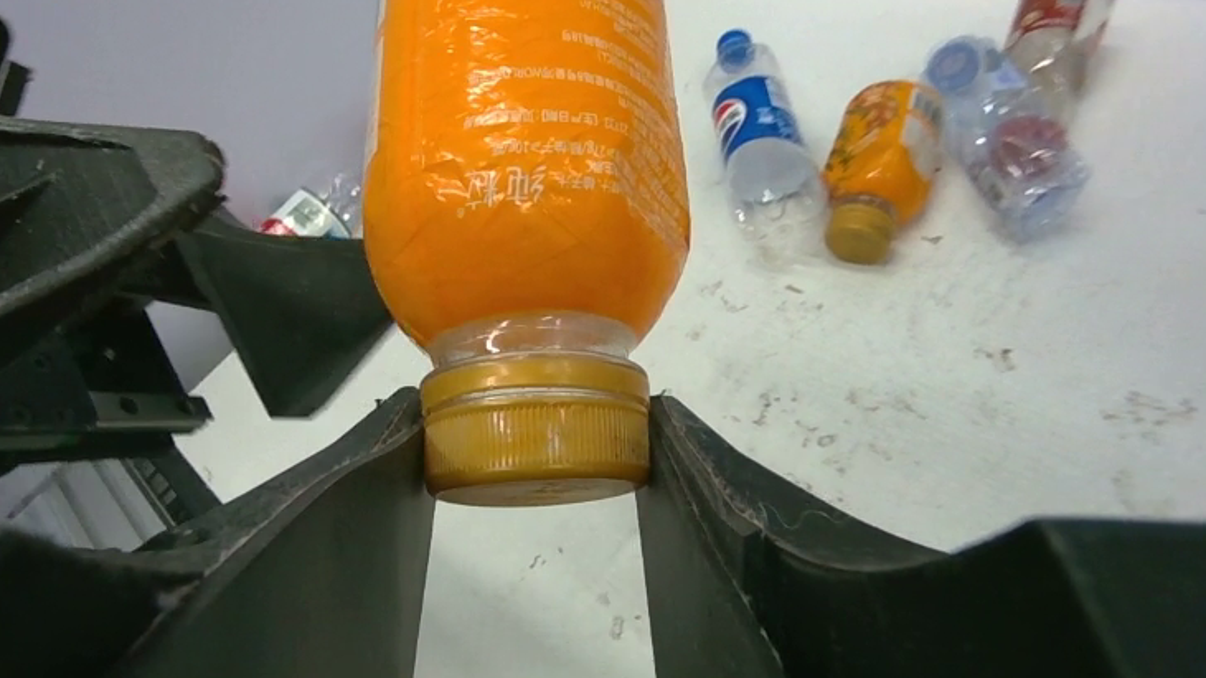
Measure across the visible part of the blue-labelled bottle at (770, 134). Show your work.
True size ≈ 5.1 cm
Opposite edges: (722, 147), (797, 128)
Apparent size = √((797 - 722)² + (147 - 128)²) = 77 px
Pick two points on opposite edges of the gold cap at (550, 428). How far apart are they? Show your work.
True size ≈ 3.6 cm
Opposite edges: (427, 431), (648, 426)
Apparent size = √((648 - 427)² + (431 - 426)²) = 221 px
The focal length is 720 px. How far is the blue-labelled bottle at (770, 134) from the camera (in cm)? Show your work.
Depth = focal length · true size / apparent size = 720 · 5.1 / 77 = 47.7 cm
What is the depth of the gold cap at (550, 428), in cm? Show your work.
Depth = focal length · true size / apparent size = 720 · 3.6 / 221 = 11.7 cm
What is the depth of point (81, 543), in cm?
54.0
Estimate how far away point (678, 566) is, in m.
0.100
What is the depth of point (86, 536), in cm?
54.3
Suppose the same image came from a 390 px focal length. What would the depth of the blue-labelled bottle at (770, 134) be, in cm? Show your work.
Depth = focal length · true size / apparent size = 390 · 5.1 / 77 = 25.8 cm
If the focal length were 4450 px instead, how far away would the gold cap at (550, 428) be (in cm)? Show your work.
Depth = focal length · true size / apparent size = 4450 · 3.6 / 221 = 72.5 cm
